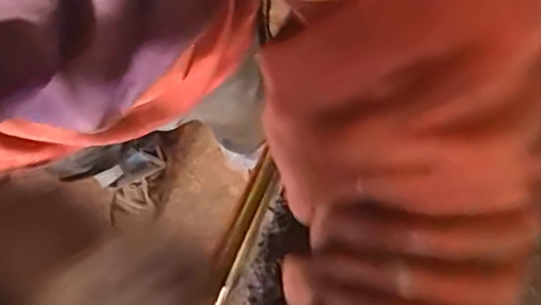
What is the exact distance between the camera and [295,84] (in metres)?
0.236

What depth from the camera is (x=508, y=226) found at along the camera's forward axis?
200mm

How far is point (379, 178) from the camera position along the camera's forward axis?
0.651 ft

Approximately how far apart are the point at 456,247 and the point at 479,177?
0.085ft

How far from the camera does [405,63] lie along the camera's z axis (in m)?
0.195

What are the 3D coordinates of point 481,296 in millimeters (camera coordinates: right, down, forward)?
(74, 50, 196)

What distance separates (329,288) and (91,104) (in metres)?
0.144

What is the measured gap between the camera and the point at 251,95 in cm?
65.7

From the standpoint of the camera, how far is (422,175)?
0.633 ft

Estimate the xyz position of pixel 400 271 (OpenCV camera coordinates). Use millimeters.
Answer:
(45, 41, 194)

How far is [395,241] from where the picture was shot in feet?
0.644

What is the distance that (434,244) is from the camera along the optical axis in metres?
0.195

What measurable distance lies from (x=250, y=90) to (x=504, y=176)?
47.3cm

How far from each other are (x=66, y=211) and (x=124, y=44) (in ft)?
0.346

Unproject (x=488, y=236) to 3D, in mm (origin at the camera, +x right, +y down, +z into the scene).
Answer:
(78, 30, 199)

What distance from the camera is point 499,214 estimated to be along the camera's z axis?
0.199 m

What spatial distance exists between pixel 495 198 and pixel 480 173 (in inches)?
0.48
